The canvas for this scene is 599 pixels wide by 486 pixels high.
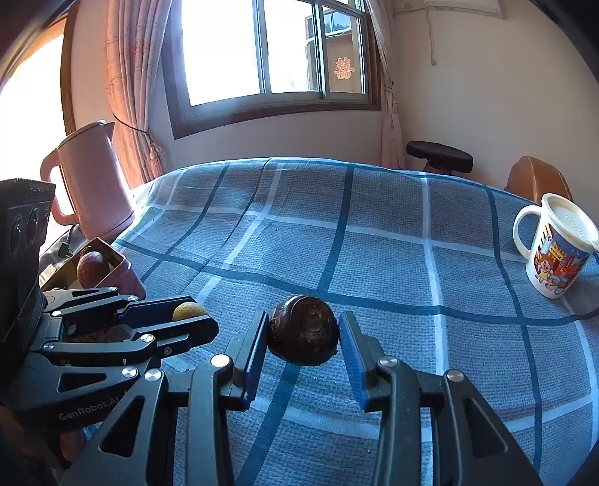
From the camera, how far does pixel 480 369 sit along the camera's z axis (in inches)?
4.66

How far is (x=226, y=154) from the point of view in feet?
3.73

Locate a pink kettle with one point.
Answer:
(93, 180)

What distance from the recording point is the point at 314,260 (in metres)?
0.23

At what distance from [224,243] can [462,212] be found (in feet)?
1.00

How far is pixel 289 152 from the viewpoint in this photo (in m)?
1.42

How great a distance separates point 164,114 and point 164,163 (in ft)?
0.87

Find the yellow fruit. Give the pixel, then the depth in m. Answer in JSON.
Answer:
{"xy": [189, 311], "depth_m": 0.133}

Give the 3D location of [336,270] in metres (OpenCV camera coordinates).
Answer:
(0.033, 0.012, 0.221)

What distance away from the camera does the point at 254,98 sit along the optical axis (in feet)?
3.67

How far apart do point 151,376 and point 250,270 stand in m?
0.16

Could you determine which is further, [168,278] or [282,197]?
[282,197]

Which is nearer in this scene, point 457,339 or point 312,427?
point 312,427

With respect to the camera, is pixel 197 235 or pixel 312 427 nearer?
pixel 312 427

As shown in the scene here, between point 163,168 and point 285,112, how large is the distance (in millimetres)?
828

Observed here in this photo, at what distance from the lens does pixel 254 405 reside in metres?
0.12

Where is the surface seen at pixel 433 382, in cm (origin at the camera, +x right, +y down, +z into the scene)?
(4.8, 4.6, 6.5)

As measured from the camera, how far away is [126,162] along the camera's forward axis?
2.460 ft

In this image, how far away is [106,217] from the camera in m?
0.31

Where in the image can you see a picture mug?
(558, 254)
